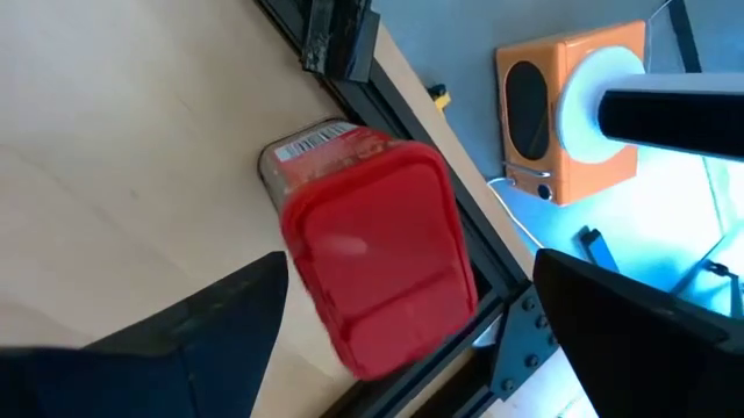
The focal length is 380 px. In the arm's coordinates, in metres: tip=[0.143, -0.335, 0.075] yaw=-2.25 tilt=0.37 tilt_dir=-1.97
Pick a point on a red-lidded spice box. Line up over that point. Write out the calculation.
Red-lidded spice box: at (372, 251)
Where the gripper would land: (406, 273)
Gap right in the picture ≈ -0.011 m
Gap up in the picture ≈ 0.009 m
Picture right, in the arm's axes = (cos(yaw), sin(yaw)) = (cos(-2.25), sin(-2.25)) = (-0.628, -0.778)
Picture up, in the arm's axes = (-sin(yaw), cos(yaw)) = (0.778, -0.628)
Move = gap right × picture right + gap up × picture up = -0.011 × (-0.628, -0.778) + 0.009 × (0.778, -0.628) = (0.014, 0.003) m
Goal = tip + move = (0.143, -0.335) + (0.014, 0.003) = (0.157, -0.332) m
Distance to move = √(0.014² + 0.003²) = 0.014 m
Lined up before moving (within 0.02 m)? 0.014 < 0.02, so yes
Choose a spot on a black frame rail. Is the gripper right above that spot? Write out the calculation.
Black frame rail: at (392, 113)
Where the gripper would land: (406, 273)
Gap right in the picture ≈ 0.021 m (as if seen from straight overhead; perspective puts the point's pixel left of the landing spot)
Gap up in the picture ≈ 0.044 m
Picture right, in the arm's axes = (cos(yaw), sin(yaw)) = (cos(-2.25), sin(-2.25)) = (-0.628, -0.778)
Picture up, in the arm's axes = (-sin(yaw), cos(yaw)) = (0.778, -0.628)
Move = gap right × picture right + gap up × picture up = 0.021 × (-0.628, -0.778) + 0.044 × (0.778, -0.628) = (0.021, -0.044) m
Goal = tip + move = (0.143, -0.335) + (0.021, -0.044) = (0.164, -0.379) m
Distance to move = √(0.021² + (-0.044)²) = 0.049 m
Lined up (within 0.02 m)? 0.049 ≥ 0.02, so no
